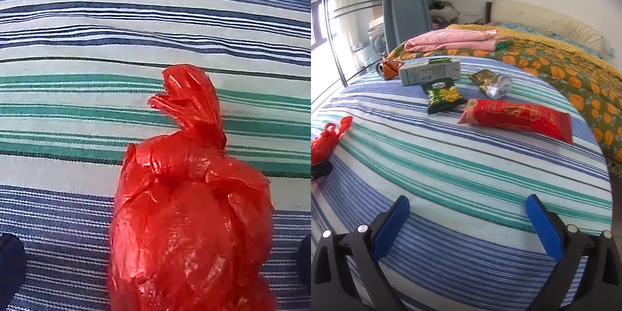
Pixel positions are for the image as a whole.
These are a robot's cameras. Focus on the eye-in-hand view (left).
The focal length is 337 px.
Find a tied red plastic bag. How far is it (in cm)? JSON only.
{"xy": [191, 264], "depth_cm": 7.8}
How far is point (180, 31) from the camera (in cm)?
18.5
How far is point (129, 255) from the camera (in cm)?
8.3
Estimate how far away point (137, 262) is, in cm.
8.1
